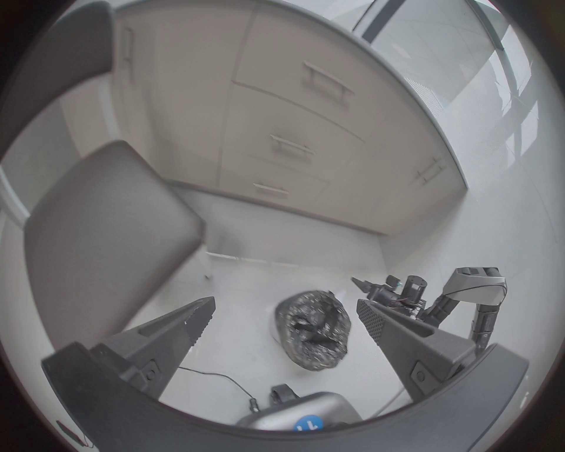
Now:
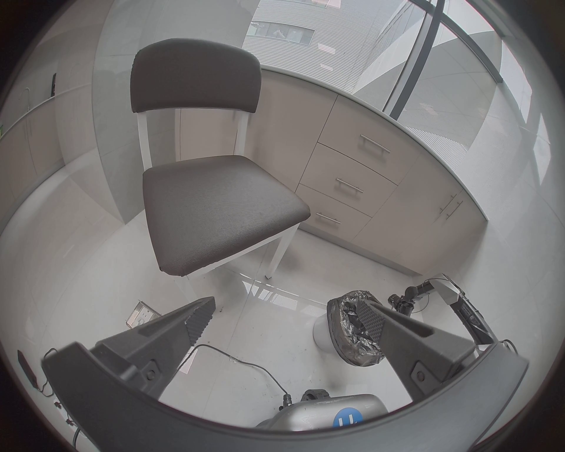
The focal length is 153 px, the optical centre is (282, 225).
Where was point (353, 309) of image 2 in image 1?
[303, 318]
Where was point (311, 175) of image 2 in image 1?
[235, 135]
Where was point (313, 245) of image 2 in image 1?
[261, 219]
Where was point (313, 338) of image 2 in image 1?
[270, 333]
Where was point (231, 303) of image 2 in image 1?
hidden
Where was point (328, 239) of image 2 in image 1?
[279, 207]
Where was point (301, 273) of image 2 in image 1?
[247, 260]
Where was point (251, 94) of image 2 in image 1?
out of view
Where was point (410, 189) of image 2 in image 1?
[383, 147]
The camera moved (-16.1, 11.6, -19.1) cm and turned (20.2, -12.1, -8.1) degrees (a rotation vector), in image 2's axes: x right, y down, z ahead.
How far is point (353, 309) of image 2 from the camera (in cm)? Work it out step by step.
Match in image 1: (303, 318)
Lens distortion: too large to triangulate
Depth by eye: about 46.9 cm
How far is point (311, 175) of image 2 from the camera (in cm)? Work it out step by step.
Match in image 1: (235, 135)
Lens distortion: too large to triangulate
Depth by eye: about 72.3 cm
